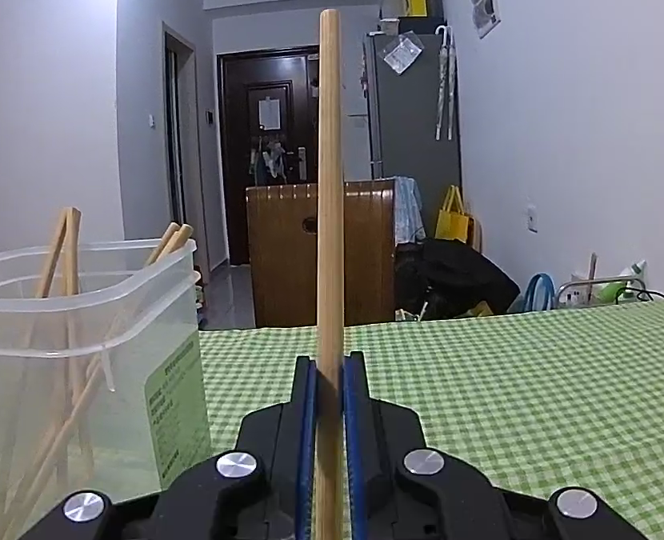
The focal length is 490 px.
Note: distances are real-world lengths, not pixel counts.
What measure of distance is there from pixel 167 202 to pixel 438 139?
1.940 m

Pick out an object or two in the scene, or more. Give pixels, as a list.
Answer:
- clear plastic container (46, 353)

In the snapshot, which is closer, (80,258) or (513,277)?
(80,258)

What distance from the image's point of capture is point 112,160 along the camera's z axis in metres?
2.567

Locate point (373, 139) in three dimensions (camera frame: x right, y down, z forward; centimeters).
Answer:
(26.6, -83.8, 310.0)

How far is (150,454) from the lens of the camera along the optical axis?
0.641 ft

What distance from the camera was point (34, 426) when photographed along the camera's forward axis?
170 millimetres

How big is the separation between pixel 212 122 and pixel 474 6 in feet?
9.887

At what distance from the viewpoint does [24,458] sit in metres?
0.175

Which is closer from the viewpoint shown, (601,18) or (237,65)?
(601,18)

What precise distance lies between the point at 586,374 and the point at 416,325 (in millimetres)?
251

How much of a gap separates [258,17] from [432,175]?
2.743 metres

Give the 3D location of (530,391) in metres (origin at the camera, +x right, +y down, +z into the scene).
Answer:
(0.188, 0.117, 0.432)

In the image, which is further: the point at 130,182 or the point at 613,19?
the point at 130,182

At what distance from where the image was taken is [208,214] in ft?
14.464

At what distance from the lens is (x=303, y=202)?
1.308 metres

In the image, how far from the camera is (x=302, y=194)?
1314 millimetres

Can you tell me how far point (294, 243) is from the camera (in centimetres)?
129.8
